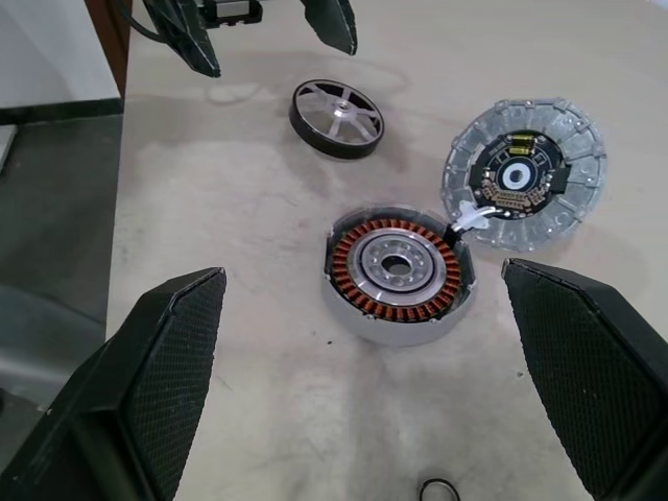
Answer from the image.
Question: From the camera, how far is the spoked rotor at (336, 117)?
Answer: 343 millimetres

Question: Estimate the distance that separates the lid at (524, 172) and the spoked rotor at (336, 117).
Answer: 163 millimetres

Question: Where along the depth axis is the lid at (524, 172), counting from the camera?
Answer: 241 millimetres

Question: What's the depth to the spot at (634, 256)?
Answer: 286 millimetres

Question: Which is the far one, the spot at (150, 134) or the spot at (370, 284)?
Answer: the spot at (150, 134)

Question: Compute the depth of the spot at (291, 480) in camera coordinates.
Answer: 192 millimetres

